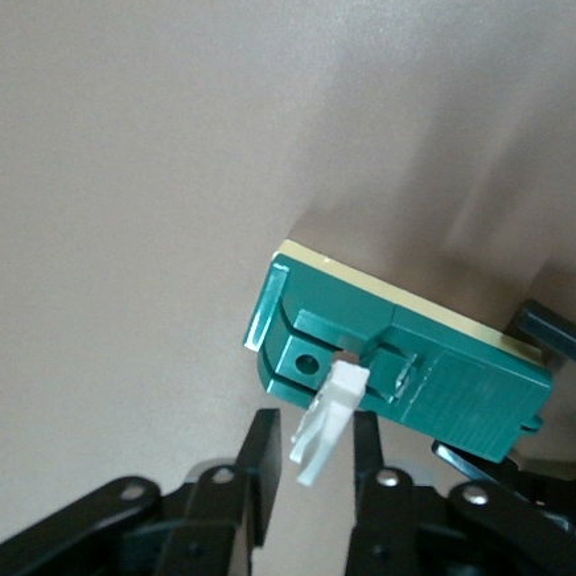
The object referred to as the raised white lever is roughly 1.5 inches long.
